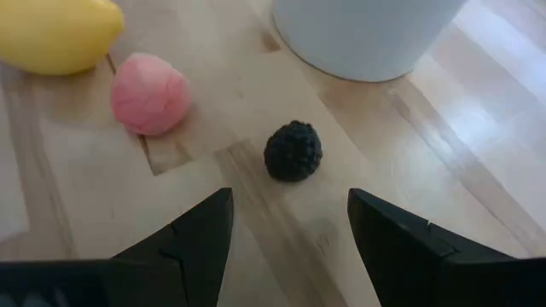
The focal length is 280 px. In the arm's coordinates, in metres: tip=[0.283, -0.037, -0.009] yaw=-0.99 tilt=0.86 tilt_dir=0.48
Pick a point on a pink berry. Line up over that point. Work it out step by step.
Pink berry: at (150, 94)
Spot straight below the gripper: (295, 205)
Error right in the picture ≈ -0.058 m
Error up in the picture ≈ 0.033 m
Picture right, in the arm's axes = (cos(yaw), sin(yaw)) = (cos(-0.99), sin(-0.99)) = (0.549, -0.836)
Picture up, in the arm's axes = (-sin(yaw), cos(yaw)) = (0.836, 0.549)
Move = error right * picture right + error up * picture up = -0.058 * (0.549, -0.836) + 0.033 * (0.836, 0.549) = (-0.004, 0.067) m
Target = tip + move = (0.283, -0.037) + (-0.004, 0.067) = (0.279, 0.030) m
Length of the move = sqrt((-0.004)^2 + 0.067^2) = 0.067 m
Already lined up (within 0.02 m)? 0.067 >= 0.02, so no
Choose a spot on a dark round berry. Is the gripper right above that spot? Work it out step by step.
Dark round berry: at (293, 151)
Spot straight below the gripper: (295, 205)
Error right in the picture ≈ -0.003 m
Error up in the picture ≈ 0.016 m
Picture right, in the arm's axes = (cos(yaw), sin(yaw)) = (cos(-0.99), sin(-0.99)) = (0.549, -0.836)
Picture up, in the arm's axes = (-sin(yaw), cos(yaw)) = (0.836, 0.549)
Move = error right * picture right + error up * picture up = -0.003 * (0.549, -0.836) + 0.016 * (0.836, 0.549) = (0.012, 0.011) m
Target = tip + move = (0.283, -0.037) + (0.012, 0.011) = (0.295, -0.026) m
Length of the move = sqrt(0.012^2 + 0.011^2) = 0.016 m
Lined up (within 0.02 m)? 0.016 < 0.02, so yes
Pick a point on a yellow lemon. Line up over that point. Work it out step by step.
Yellow lemon: at (55, 31)
Spot straight below the gripper: (295, 205)
Error right in the picture ≈ -0.097 m
Error up in the picture ≈ 0.055 m
Picture right, in the arm's axes = (cos(yaw), sin(yaw)) = (cos(-0.99), sin(-0.99)) = (0.549, -0.836)
Picture up, in the arm's axes = (-sin(yaw), cos(yaw)) = (0.836, 0.549)
Move = error right * picture right + error up * picture up = -0.097 * (0.549, -0.836) + 0.055 * (0.836, 0.549) = (-0.007, 0.111) m
Target = tip + move = (0.283, -0.037) + (-0.007, 0.111) = (0.276, 0.074) m
Length of the move = sqrt((-0.007)^2 + 0.111^2) = 0.111 m
Already lined up (within 0.02 m)? 0.111 >= 0.02, so no
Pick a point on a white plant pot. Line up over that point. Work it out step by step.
White plant pot: at (367, 34)
Spot straight below the gripper: (295, 205)
Error right in the picture ≈ 0.032 m
Error up in the picture ≈ 0.075 m
Picture right, in the arm's axes = (cos(yaw), sin(yaw)) = (cos(-0.99), sin(-0.99)) = (0.549, -0.836)
Picture up, in the arm's axes = (-sin(yaw), cos(yaw)) = (0.836, 0.549)
Move = error right * picture right + error up * picture up = 0.032 * (0.549, -0.836) + 0.075 * (0.836, 0.549) = (0.080, 0.014) m
Target = tip + move = (0.283, -0.037) + (0.080, 0.014) = (0.363, -0.023) m
Length of the move = sqrt(0.080^2 + 0.014^2) = 0.081 m
Already lined up (within 0.02 m)? 0.081 >= 0.02, so no
